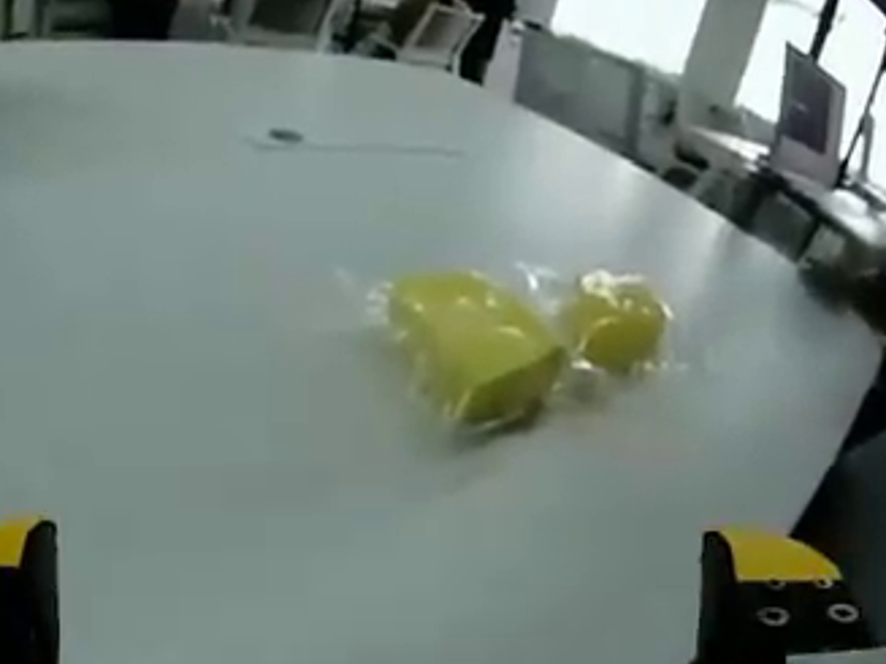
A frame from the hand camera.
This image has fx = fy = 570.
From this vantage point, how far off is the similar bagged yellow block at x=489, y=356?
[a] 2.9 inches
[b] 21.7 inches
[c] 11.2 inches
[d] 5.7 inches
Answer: c
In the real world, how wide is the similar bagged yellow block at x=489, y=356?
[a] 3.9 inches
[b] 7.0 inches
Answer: a
